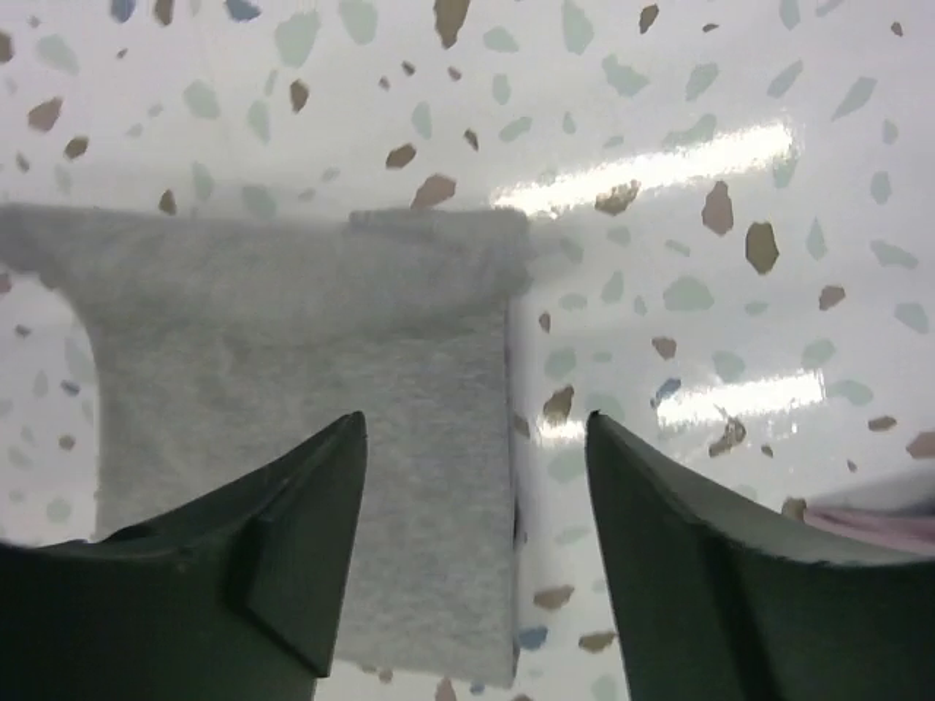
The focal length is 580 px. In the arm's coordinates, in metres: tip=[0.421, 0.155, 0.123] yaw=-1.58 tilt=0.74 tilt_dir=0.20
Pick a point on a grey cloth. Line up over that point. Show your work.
Grey cloth: pixel (238, 335)
Where the gripper would land: (522, 363)
Gap right in the image: about -0.136 m
Gap up in the image: about 0.011 m
Image right, in the arm's axes = (cos(yaw), sin(yaw)) = (cos(-1.58), sin(-1.58)) = (-0.009, -1.000)
Image up, in the arm's axes = (-sin(yaw), cos(yaw)) = (1.000, -0.009)
Move = gap right * image right + gap up * image up = -0.136 * (-0.009, -1.000) + 0.011 * (1.000, -0.009) = (0.012, 0.136) m
Goal = tip + move = (0.421, 0.155) + (0.012, 0.136) = (0.433, 0.291) m
Distance to move = sqrt(0.012^2 + 0.136^2) = 0.137 m
Already lined up (within 0.02 m)? 0.137 >= 0.02, so no
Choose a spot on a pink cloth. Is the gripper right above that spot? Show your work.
Pink cloth: pixel (891, 532)
Where the gripper would land: (522, 363)
Gap right in the image: about 0.157 m
Gap up in the image: about -0.069 m
Image right, in the arm's axes = (cos(yaw), sin(yaw)) = (cos(-1.58), sin(-1.58)) = (-0.009, -1.000)
Image up, in the arm's axes = (-sin(yaw), cos(yaw)) = (1.000, -0.009)
Move = gap right * image right + gap up * image up = 0.157 * (-0.009, -1.000) + (-0.069) * (1.000, -0.009) = (-0.070, -0.156) m
Goal = tip + move = (0.421, 0.155) + (-0.070, -0.156) = (0.351, -0.001) m
Distance to move = sqrt((-0.070)^2 + (-0.156)^2) = 0.171 m
Lined up (within 0.02 m)? 0.171 >= 0.02, so no
